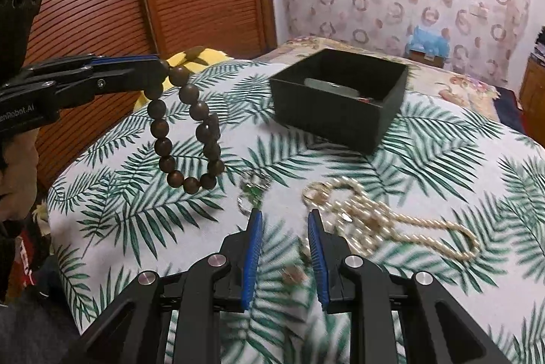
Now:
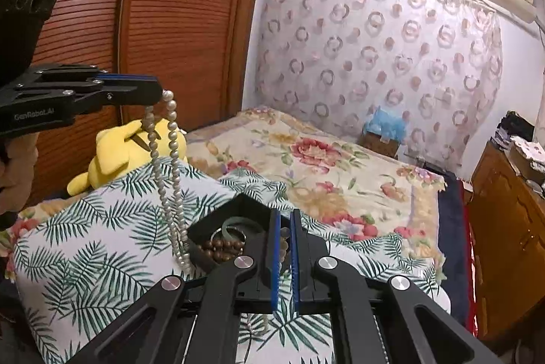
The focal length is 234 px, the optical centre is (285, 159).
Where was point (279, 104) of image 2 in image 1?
[317, 36]
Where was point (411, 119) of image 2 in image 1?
[451, 36]
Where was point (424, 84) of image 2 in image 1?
[457, 0]
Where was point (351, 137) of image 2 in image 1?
[396, 56]
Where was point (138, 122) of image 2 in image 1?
[181, 54]
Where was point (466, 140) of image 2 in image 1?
[508, 55]
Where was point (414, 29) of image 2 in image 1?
out of view
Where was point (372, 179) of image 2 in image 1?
[428, 87]
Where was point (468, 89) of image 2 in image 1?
[501, 3]
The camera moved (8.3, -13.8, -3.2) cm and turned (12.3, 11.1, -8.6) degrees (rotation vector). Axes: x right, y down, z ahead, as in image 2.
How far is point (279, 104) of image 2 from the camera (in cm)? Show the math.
Match in image 1: (317, 36)
Lens distortion: too large to triangulate
Estimated depth ≈ 234.1 cm
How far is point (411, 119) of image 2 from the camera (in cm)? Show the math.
Match in image 1: (451, 36)
Lens distortion: too large to triangulate
Estimated depth ≈ 181.7 cm
